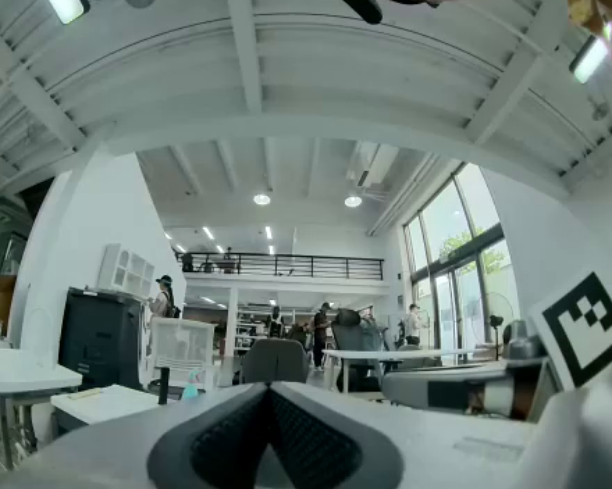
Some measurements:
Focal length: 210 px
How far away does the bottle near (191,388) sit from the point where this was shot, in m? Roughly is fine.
I'd say 0.65 meters.

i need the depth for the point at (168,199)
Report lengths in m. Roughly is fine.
I'd estimate 6.68 meters.

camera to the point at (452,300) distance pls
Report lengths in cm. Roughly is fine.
412 centimeters.

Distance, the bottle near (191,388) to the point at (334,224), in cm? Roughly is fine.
About 665 centimeters apart.

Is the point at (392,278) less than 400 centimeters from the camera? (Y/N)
N.

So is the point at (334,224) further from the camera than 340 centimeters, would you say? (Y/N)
Y.

